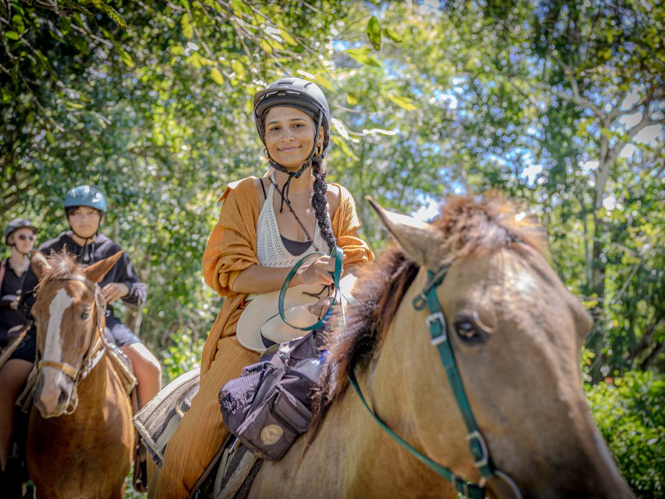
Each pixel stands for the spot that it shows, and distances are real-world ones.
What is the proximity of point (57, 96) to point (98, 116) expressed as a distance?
110 cm

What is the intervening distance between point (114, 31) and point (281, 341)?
694cm

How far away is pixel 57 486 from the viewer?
3874 millimetres

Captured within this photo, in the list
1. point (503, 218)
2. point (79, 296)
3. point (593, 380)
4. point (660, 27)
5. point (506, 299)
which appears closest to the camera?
point (506, 299)

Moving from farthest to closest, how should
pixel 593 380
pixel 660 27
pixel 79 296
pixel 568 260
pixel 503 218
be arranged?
pixel 568 260 > pixel 593 380 > pixel 660 27 > pixel 79 296 > pixel 503 218

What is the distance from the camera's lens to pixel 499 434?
1315 millimetres

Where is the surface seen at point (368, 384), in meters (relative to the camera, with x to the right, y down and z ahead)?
(0.13, 0.48, 1.87)

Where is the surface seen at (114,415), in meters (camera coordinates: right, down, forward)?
(-1.72, 1.31, 4.18)

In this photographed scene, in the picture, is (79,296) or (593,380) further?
(593,380)

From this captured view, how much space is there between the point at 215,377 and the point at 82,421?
6.45 ft

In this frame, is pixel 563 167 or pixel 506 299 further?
pixel 563 167

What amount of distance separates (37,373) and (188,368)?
350 centimetres

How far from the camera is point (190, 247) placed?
8434 millimetres

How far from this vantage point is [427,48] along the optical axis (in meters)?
13.9

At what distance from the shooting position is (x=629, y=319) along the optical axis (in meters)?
10.6

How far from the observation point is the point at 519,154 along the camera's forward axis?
38.6ft

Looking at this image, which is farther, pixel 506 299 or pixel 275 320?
pixel 275 320

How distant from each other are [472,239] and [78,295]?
328 cm

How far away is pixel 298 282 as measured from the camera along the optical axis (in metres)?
2.57

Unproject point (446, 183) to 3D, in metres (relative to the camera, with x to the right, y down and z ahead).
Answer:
(2.99, -1.72, 13.80)

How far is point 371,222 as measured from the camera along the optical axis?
1312 centimetres

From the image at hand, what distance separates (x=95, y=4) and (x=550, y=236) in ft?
32.6

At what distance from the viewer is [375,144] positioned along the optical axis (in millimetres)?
11753
